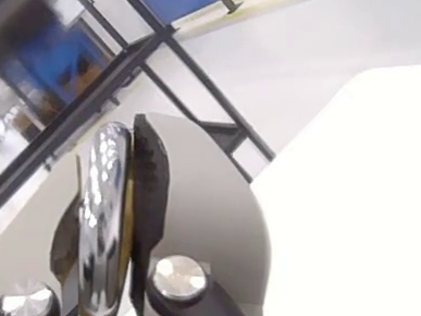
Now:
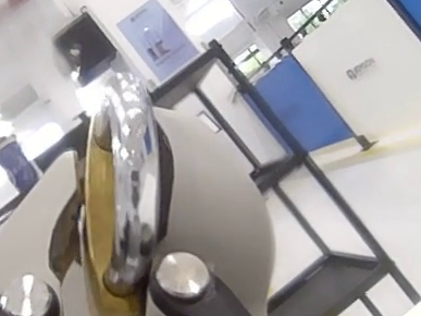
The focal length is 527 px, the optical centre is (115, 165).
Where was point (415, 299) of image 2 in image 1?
[270, 157]
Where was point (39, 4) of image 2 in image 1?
out of view
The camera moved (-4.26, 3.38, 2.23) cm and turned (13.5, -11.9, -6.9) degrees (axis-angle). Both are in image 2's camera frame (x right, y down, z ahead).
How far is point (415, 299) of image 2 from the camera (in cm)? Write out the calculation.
Match in image 1: (270, 157)
Lens distortion: too large to triangulate
Depth ≈ 121.5 cm
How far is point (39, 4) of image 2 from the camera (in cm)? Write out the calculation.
Match in image 1: out of view, so can't triangulate
Depth ≈ 593.3 cm
